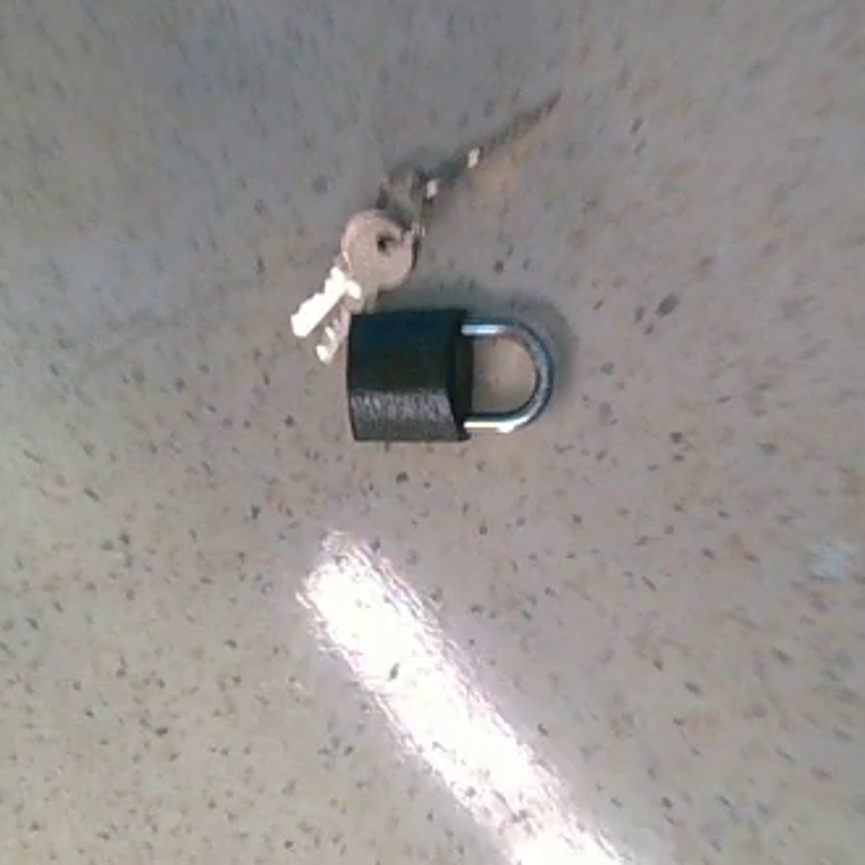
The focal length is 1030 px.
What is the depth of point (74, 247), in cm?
29.8
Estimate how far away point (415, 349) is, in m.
0.242
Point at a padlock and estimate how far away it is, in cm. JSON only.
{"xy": [410, 357], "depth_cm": 24.2}
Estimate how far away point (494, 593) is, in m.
0.245
